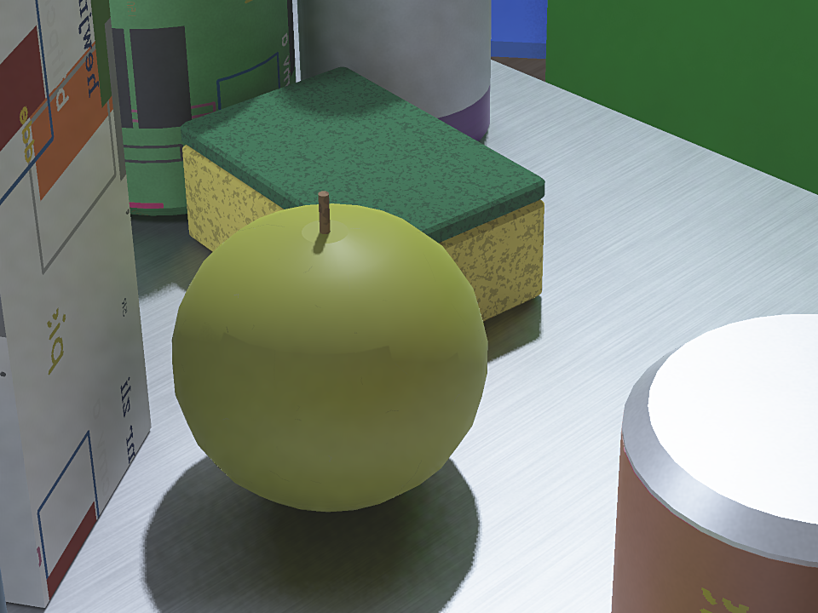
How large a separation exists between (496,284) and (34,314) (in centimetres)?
16.1

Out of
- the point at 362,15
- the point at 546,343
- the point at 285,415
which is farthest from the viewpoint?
the point at 362,15

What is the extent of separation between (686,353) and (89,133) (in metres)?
0.177

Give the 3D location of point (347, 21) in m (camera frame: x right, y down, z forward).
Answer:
(-0.019, -0.087, 0.628)

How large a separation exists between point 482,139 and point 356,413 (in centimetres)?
21.9

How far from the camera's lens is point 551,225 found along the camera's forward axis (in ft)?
2.029

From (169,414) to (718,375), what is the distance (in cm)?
23.2

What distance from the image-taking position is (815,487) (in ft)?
1.026

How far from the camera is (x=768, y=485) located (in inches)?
12.33

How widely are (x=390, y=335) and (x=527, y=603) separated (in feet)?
0.232

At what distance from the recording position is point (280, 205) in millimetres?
562

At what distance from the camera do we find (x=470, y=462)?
52.0 centimetres

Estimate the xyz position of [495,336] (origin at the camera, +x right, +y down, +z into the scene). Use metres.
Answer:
(0.024, 0.008, 0.568)

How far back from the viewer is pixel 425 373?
0.468m

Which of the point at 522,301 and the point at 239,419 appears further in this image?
the point at 522,301

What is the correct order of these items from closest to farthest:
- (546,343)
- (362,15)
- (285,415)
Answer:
(285,415) → (546,343) → (362,15)

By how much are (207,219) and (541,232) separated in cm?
10.0

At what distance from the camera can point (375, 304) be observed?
46.5 centimetres

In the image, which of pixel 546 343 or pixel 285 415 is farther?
pixel 546 343

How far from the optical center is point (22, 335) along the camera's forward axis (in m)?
0.442

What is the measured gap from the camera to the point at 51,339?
45.8 centimetres

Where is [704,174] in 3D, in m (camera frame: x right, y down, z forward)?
(0.093, -0.042, 0.644)

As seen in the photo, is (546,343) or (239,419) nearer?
(239,419)
